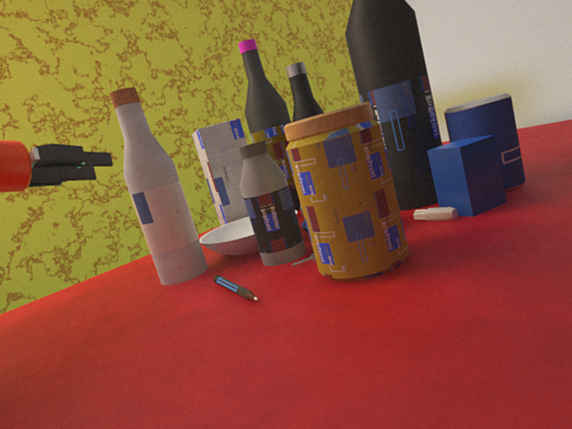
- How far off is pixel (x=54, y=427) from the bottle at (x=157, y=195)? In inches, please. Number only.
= 10.5
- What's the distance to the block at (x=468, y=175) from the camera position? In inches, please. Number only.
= 16.8
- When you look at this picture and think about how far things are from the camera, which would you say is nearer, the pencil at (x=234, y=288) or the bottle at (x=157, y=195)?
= pencil
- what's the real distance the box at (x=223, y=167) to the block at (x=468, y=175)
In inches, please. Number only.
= 13.7
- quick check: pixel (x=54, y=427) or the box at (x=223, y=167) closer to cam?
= pixel (x=54, y=427)
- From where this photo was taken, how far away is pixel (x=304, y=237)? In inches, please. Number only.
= 21.3
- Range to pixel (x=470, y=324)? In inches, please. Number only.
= 9.6
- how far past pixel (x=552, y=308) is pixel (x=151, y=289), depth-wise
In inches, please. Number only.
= 10.4
